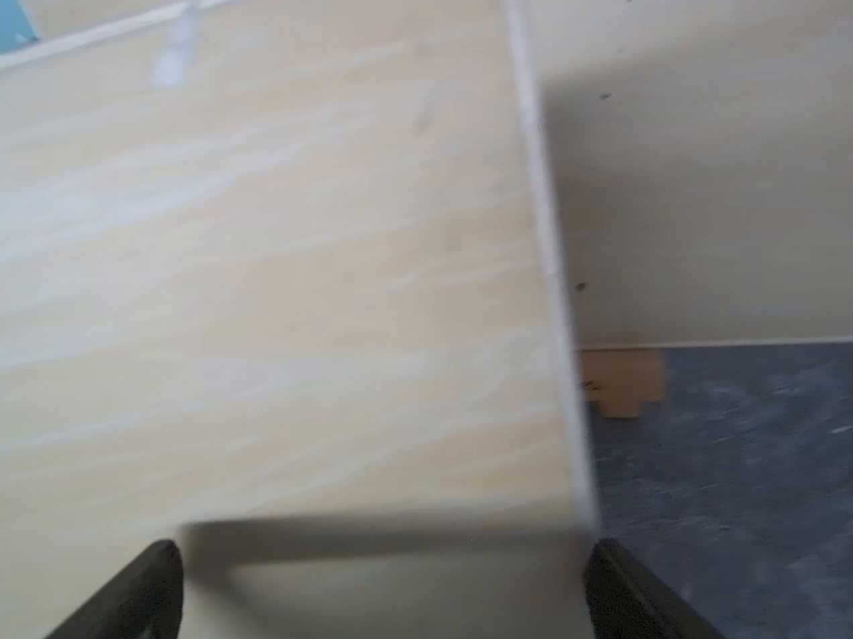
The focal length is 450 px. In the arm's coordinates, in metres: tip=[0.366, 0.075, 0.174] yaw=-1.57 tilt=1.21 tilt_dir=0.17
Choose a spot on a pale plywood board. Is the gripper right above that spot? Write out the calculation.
Pale plywood board: pixel (126, 310)
Where the gripper would land: (390, 578)
Error right in the picture ≈ -0.037 m
Error up in the picture ≈ 0.039 m
Picture right, in the arm's axes = (cos(yaw), sin(yaw)) = (cos(-1.57), sin(-1.57)) = (0.001, -1.000)
Picture up, in the arm's axes = (-sin(yaw), cos(yaw)) = (1.000, 0.001)
Move = error right × picture right + error up × picture up = -0.037 × (0.001, -1.000) + 0.039 × (1.000, 0.001) = (0.039, 0.037) m
New position = tip + move = (0.366, 0.075) + (0.039, 0.037) = (0.405, 0.112) m
Length of the move = √(0.039² + 0.037²) = 0.054 m
Lined up (within 0.02 m)? 0.054 ≥ 0.02, so no
